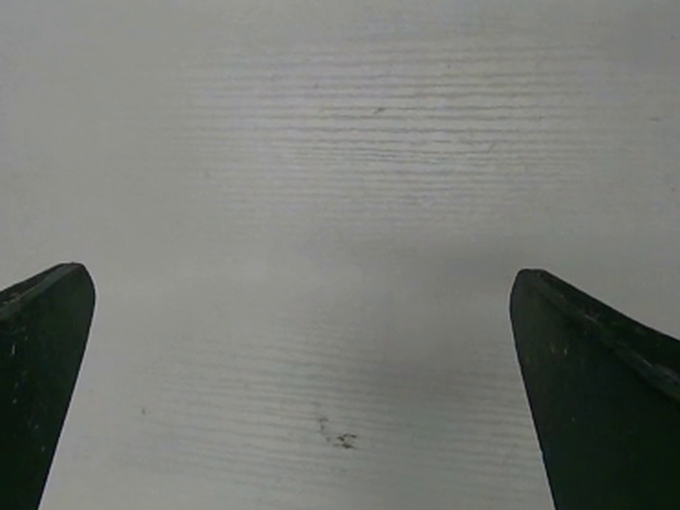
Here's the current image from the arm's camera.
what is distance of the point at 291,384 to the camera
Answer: 28.8 cm
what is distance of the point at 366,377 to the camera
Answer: 28.3 cm
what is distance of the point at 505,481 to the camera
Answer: 27.8 cm
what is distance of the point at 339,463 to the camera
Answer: 28.8 cm
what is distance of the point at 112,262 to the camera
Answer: 29.6 cm
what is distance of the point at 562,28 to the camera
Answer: 26.3 cm
